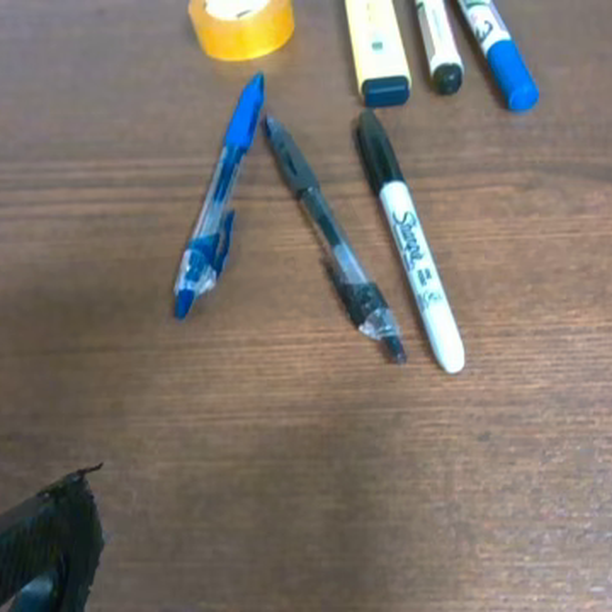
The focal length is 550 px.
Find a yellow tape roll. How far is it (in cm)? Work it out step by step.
Pixel: (242, 26)
Endpoints: (196, 30), (293, 30)
Size in the image = 293 - 196 = 97 px
Physical size: about 5.2 cm
Depth = focal length * physical size / size in the image = 550 * 5.2 / 97 = 29.5 cm
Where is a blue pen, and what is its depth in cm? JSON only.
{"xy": [208, 247], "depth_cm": 22.5}
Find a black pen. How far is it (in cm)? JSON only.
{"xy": [359, 291], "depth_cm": 21.4}
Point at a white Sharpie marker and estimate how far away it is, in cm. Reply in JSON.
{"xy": [373, 143], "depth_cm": 24.9}
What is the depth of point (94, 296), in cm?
22.5
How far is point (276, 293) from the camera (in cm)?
22.2
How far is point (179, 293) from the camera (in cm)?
21.6
